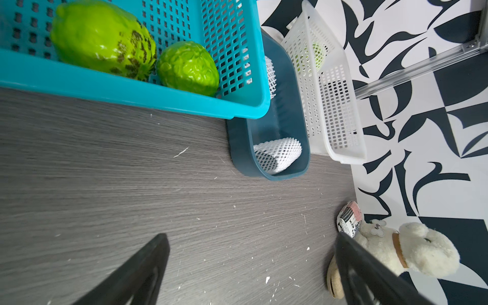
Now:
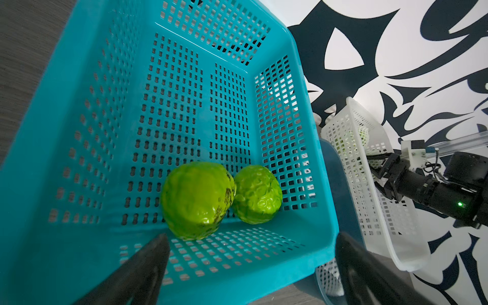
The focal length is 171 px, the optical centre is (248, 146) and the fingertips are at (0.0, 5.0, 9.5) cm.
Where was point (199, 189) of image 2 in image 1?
[90, 14]
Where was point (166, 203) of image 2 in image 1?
[55, 35]
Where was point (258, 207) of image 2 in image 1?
[185, 72]
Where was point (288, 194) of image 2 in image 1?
[227, 79]
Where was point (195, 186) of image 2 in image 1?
[84, 10]
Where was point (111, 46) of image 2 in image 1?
out of view
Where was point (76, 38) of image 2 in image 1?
out of view
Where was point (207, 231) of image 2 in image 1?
[112, 71]
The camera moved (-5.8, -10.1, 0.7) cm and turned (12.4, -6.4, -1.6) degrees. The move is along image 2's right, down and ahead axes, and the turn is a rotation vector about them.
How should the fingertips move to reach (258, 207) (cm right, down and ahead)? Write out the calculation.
Same point in image 1: (185, 72)
Lens distortion: small, but non-square pixels can throw off triangulation
Depth by eye ≈ 19.8 cm
Right of the camera ≈ 1.2 cm
Down from the camera ≈ 6.6 cm
Offset = (right, down, depth) - fingertips = (1.2, 6.6, 19.8) - (0.0, 5.0, 9.5) = (1.2, 1.6, 10.3) cm
Between the fingers? no
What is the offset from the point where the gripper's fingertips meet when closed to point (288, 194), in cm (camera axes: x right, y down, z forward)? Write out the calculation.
Same point in image 1: (227, 79)
Lens distortion: small, but non-square pixels can throw off triangulation
Depth by eye ≈ 24.9 cm
Right of the camera ≈ 5.8 cm
Down from the camera ≈ 6.5 cm
Offset = (right, down, depth) - fingertips = (5.8, 6.5, 24.9) - (0.0, 5.0, 9.5) = (5.8, 1.5, 15.4) cm
Between the fingers? no
